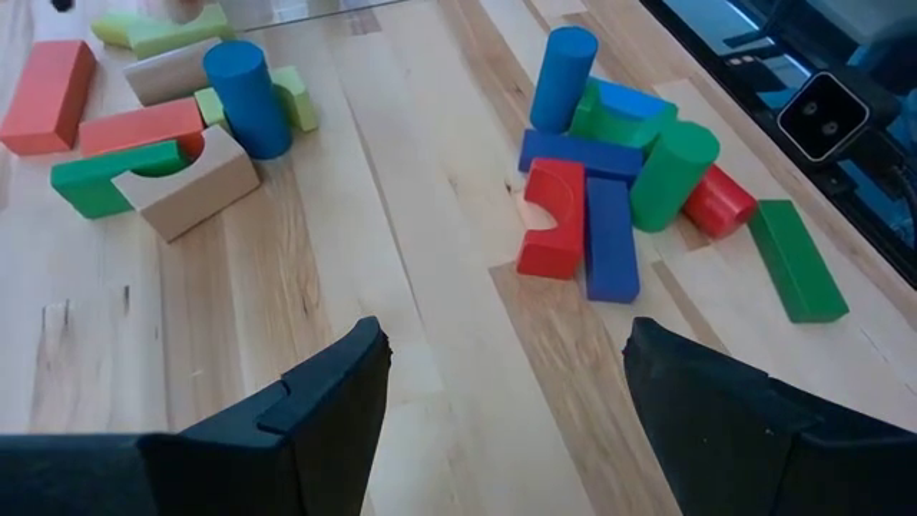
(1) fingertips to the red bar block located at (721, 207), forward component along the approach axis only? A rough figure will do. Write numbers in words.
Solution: Sixteen centimetres
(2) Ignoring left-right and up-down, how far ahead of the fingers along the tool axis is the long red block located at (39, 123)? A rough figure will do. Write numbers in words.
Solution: Eighteen centimetres
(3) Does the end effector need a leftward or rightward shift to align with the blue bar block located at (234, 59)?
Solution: Left
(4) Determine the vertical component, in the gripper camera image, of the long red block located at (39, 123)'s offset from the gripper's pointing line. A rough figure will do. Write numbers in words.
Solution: Four centimetres up
